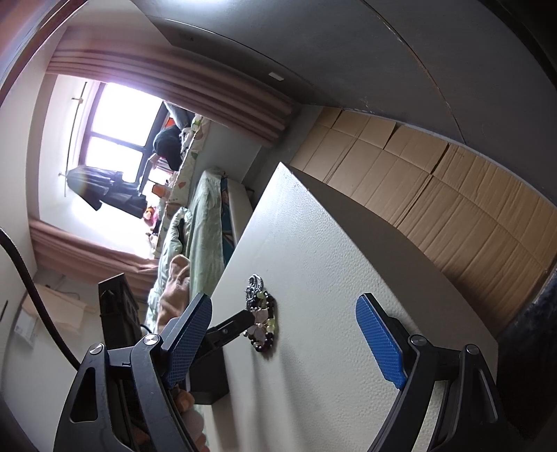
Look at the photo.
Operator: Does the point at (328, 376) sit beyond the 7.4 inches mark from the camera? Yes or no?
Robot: No
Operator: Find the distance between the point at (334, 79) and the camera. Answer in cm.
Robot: The point at (334, 79) sits about 63.3 centimeters away.
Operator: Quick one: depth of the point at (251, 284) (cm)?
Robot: I'd estimate 27.1 centimeters.
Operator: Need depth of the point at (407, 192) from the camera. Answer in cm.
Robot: I'd estimate 56.0 centimeters.
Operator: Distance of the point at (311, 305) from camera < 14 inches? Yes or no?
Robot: Yes
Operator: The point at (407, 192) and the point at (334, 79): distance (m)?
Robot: Straight line: 0.507 meters.
